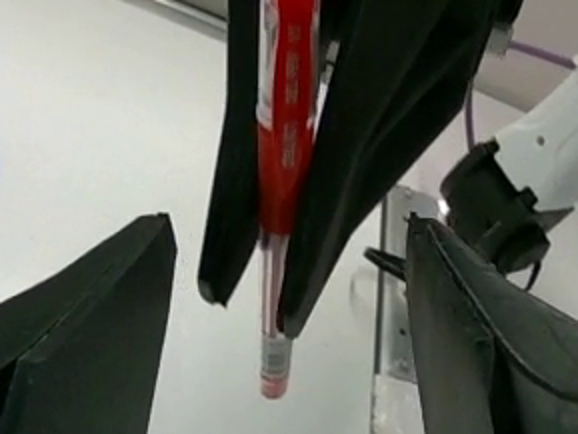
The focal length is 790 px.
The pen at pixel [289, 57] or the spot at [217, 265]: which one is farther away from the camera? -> the spot at [217, 265]
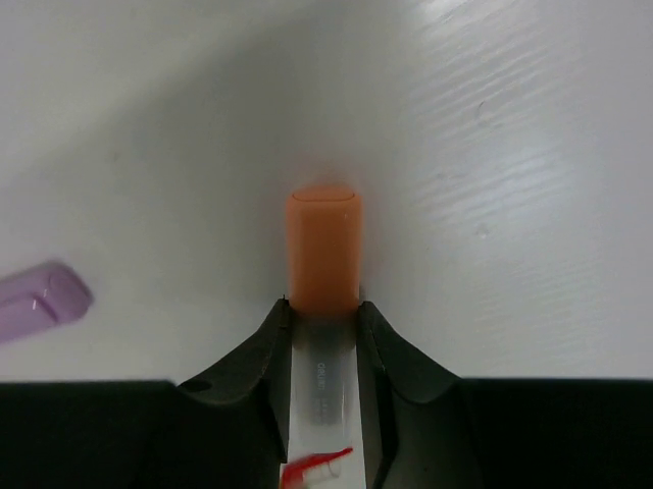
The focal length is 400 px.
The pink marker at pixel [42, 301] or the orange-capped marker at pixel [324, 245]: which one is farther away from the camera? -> the pink marker
